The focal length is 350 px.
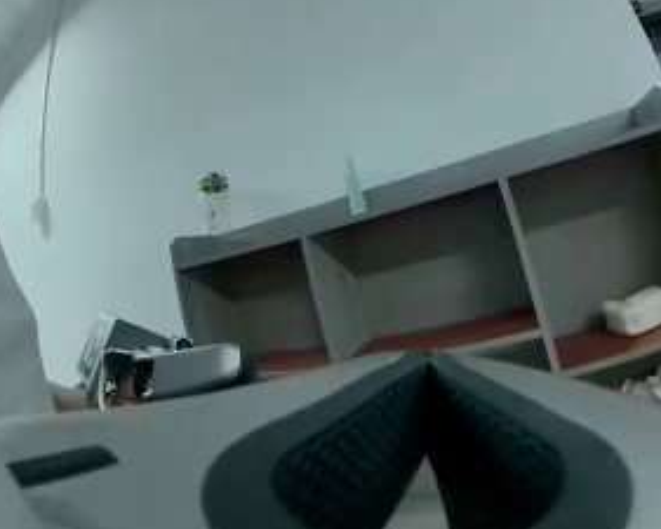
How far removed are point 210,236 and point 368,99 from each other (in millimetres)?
423

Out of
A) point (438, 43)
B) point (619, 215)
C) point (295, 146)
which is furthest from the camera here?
point (295, 146)

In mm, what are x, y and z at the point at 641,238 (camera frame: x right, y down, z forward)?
(465, -13, 410)

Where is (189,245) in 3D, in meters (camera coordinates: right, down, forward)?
(-0.276, -0.029, 0.717)

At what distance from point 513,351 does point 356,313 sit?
266mm

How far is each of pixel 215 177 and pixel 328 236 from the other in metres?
0.296

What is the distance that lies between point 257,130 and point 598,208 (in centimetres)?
67.0

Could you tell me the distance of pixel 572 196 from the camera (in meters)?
0.456

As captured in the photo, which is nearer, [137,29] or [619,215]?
[619,215]

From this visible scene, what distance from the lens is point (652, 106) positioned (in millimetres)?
311

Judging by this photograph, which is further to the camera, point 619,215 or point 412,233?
point 412,233

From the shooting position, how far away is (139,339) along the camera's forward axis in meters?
0.332

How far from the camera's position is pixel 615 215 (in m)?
0.426

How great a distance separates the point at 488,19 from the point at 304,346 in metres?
0.708

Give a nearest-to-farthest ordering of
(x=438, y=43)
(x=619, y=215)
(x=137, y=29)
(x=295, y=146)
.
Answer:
(x=619, y=215) < (x=438, y=43) < (x=295, y=146) < (x=137, y=29)

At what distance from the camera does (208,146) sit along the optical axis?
80.1 centimetres

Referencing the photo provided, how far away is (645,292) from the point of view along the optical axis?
38.3cm

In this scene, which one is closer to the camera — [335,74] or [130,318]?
[335,74]

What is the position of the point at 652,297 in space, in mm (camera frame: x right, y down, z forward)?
(420, 73, 360)

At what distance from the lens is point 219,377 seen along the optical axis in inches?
10.21

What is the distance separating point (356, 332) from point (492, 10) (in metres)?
0.615

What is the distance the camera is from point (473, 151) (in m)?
0.523

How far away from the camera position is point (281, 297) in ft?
2.437
